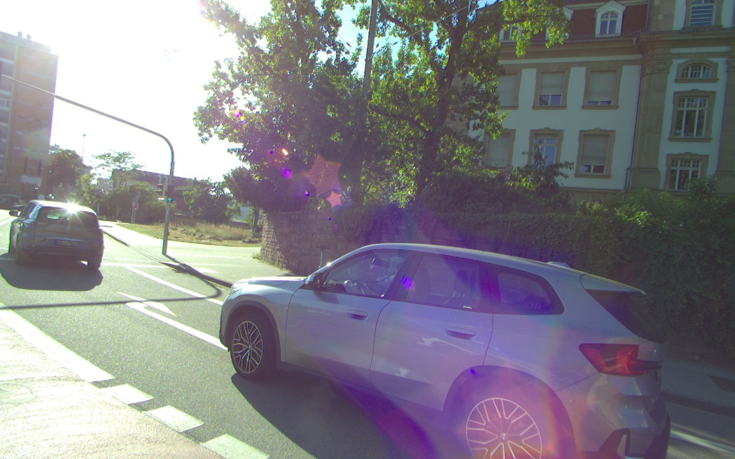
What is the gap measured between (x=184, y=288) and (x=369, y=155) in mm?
7188

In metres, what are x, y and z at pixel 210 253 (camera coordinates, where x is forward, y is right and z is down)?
(23.79, -8.78, 1.27)

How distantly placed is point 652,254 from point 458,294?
580 cm

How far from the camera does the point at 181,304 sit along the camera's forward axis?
8.46 meters

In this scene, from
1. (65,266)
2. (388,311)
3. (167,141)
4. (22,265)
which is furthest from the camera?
(167,141)

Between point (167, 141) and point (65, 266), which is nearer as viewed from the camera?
point (65, 266)

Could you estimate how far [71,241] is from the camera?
34.5ft

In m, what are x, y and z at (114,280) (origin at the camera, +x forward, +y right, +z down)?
(10.27, -6.16, 1.20)

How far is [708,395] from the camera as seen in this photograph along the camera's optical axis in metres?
6.21

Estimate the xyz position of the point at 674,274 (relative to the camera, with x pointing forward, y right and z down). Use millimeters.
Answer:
(8318, 5758, 826)

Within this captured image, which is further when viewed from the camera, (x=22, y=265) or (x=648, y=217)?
(x=22, y=265)

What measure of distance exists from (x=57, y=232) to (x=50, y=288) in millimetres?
2787

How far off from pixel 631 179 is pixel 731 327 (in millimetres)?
22610

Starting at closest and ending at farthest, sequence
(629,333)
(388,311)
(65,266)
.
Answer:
(629,333), (388,311), (65,266)

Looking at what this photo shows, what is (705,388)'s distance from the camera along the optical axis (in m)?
6.53

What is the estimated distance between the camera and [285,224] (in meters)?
18.5

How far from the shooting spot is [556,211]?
11.7m

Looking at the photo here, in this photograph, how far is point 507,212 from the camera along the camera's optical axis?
10.9m

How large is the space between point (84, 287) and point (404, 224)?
309 inches

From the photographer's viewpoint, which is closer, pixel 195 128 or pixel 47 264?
pixel 47 264

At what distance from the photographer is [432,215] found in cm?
1169

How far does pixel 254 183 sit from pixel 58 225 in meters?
10.2

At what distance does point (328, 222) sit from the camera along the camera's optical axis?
15.1 m
